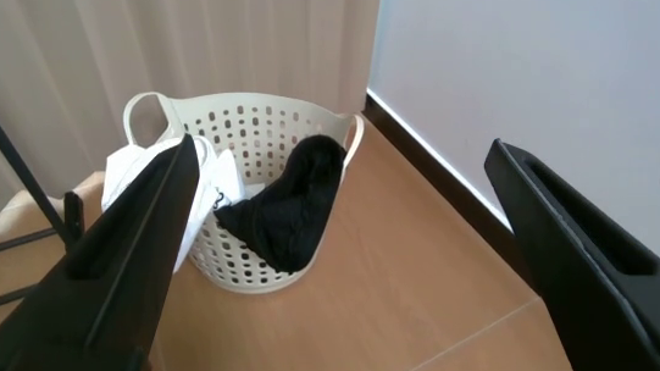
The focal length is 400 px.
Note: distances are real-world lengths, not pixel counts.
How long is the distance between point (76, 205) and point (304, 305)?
67.3cm

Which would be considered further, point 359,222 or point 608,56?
point 359,222

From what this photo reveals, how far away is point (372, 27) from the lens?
1.180m

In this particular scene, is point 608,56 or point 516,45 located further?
point 516,45

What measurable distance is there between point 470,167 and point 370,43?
486 mm

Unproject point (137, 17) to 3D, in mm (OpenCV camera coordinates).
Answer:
(-441, -385, 880)

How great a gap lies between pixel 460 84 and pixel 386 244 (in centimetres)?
44.2

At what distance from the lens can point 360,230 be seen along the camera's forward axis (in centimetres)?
106.8

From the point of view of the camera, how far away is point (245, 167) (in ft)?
3.457

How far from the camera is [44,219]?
103.2cm

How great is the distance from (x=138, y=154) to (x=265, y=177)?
0.414m

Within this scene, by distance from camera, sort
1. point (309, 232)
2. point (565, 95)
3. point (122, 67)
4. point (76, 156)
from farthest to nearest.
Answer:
point (76, 156)
point (122, 67)
point (565, 95)
point (309, 232)

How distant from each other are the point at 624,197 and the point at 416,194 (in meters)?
0.519

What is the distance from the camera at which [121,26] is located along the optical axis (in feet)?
2.880

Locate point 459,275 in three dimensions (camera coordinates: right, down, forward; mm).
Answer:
(315, 218, 992)

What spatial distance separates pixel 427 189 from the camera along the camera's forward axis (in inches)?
46.80

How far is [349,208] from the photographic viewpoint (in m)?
1.119

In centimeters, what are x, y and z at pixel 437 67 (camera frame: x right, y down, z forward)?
(28.0, -30.7, 104.0)

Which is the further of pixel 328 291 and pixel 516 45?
pixel 328 291

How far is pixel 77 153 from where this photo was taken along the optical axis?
3.454 ft

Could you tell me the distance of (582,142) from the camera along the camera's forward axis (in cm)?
76.7

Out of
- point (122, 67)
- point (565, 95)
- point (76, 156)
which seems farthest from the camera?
point (76, 156)

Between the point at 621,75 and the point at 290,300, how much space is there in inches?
30.19
